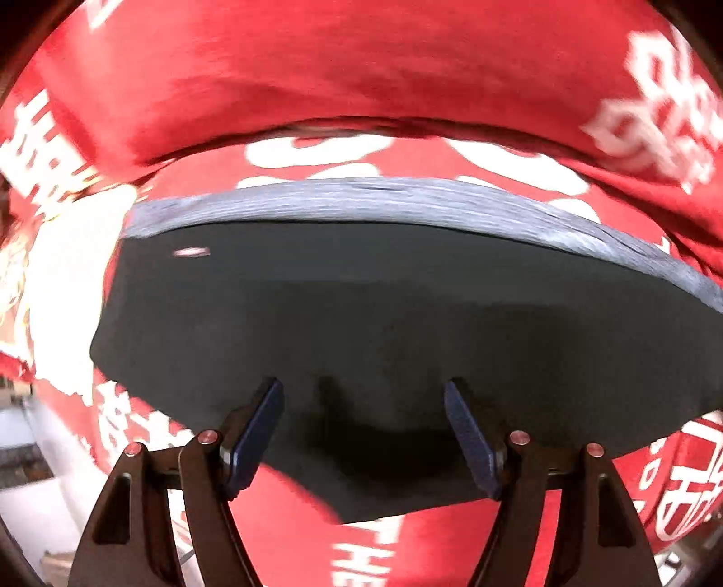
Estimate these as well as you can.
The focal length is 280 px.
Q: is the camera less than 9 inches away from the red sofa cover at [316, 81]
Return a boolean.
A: True
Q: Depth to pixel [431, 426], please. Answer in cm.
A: 15 centimetres
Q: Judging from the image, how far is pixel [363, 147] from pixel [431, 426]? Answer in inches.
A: 8 inches
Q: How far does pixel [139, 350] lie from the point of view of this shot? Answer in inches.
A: 7 inches
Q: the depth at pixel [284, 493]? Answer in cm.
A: 15 centimetres
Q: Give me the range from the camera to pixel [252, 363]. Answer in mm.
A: 167 millimetres
